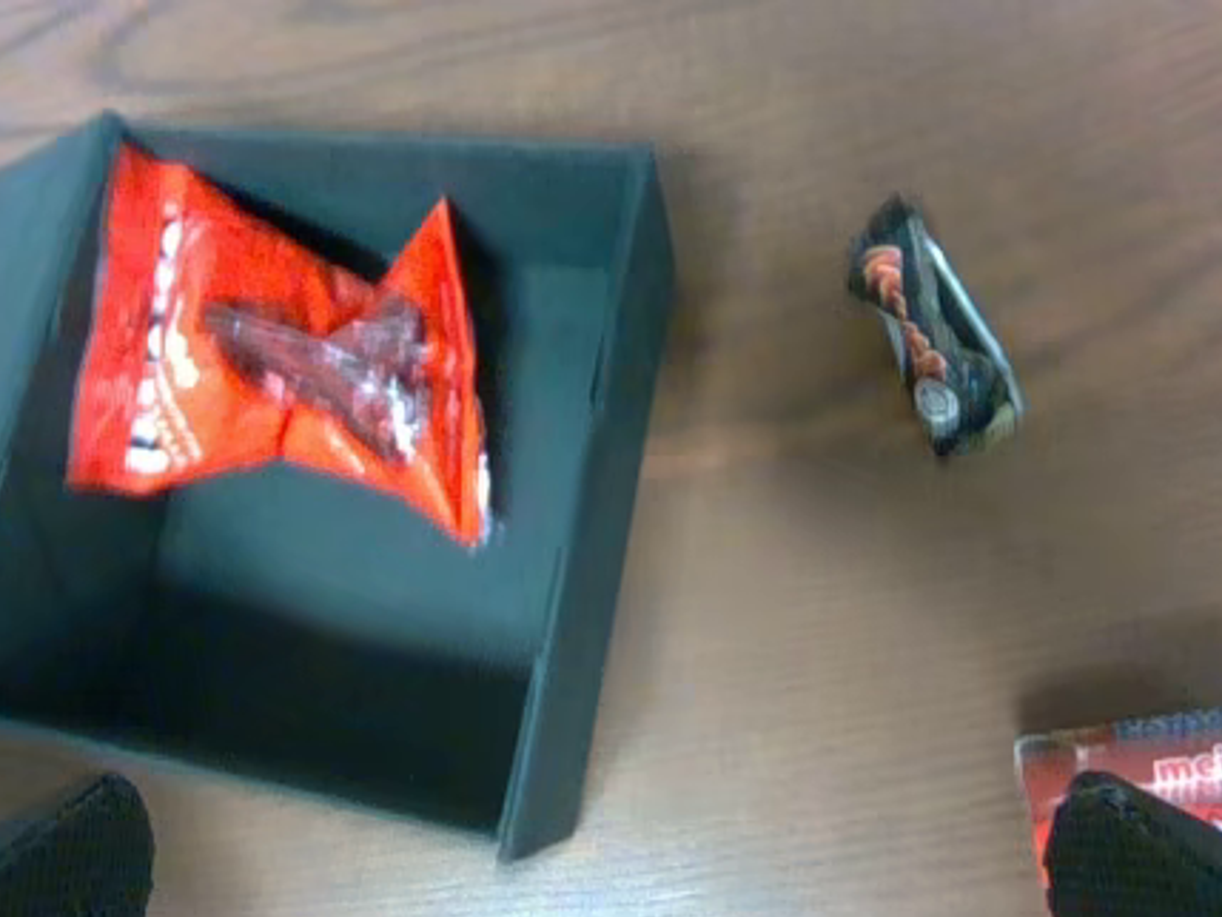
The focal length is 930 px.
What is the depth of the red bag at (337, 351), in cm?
30.3
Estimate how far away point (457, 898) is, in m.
0.297
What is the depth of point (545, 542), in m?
0.320
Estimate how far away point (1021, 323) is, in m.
0.309
